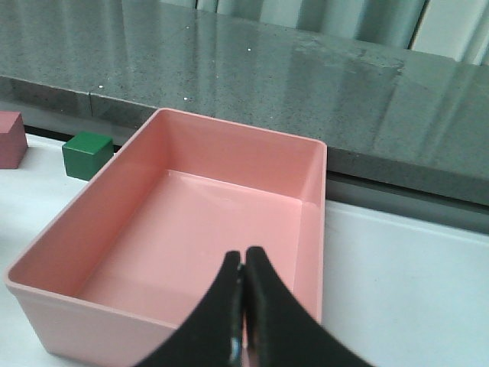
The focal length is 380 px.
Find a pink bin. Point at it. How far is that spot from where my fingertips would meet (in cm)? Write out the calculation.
Where the fingertips would meet: at (251, 277), depth ≈ 11.7 cm
Pink bin: at (230, 144), depth ≈ 53.6 cm
Ahead = object depth - fingertip depth = 53.6 - 11.7 = 41.9 cm
Right of the fingertips ≈ -2.0 cm
Down from the fingertips ≈ -7.4 cm
Total distance = √(ahead² + right² + down²) = √(41.9² + (-2.0)² + (-7.4)²) = 42.6 cm
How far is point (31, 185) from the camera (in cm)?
51.9
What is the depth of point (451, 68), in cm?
95.0
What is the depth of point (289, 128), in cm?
55.3
